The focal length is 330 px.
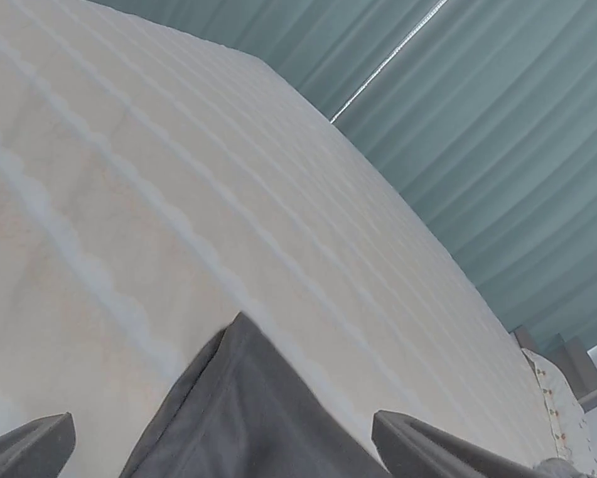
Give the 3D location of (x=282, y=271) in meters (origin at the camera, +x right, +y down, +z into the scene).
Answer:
(-0.013, 0.027, 0.270)

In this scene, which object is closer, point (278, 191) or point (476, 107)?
point (278, 191)

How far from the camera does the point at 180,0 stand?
1.320 m

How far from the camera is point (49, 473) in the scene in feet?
0.193

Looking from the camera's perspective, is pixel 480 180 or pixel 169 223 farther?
pixel 480 180

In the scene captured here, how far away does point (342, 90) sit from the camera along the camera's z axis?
132.5 centimetres

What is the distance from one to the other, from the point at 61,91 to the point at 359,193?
563 millimetres

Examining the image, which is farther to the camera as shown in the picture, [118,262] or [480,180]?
[480,180]

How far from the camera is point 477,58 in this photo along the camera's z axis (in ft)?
3.795

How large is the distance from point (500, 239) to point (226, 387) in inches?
60.48

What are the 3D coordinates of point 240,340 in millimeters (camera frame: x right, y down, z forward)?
(-33, 60, 186)

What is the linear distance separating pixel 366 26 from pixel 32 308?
1478 mm

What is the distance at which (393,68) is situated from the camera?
125.1 centimetres

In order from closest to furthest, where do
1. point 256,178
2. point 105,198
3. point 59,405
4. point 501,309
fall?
point 59,405 < point 105,198 < point 256,178 < point 501,309

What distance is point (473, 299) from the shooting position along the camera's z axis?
97.3 cm

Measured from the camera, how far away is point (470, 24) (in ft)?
3.664

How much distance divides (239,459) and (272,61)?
1502mm

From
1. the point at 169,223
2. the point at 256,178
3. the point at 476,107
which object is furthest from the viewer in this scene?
the point at 476,107

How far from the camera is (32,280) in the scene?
0.375ft

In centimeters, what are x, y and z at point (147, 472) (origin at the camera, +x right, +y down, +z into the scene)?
(-5.5, 9.3, 10.0)

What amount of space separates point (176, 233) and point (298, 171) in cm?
30.1

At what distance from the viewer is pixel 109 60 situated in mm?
309

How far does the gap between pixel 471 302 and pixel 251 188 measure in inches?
32.46
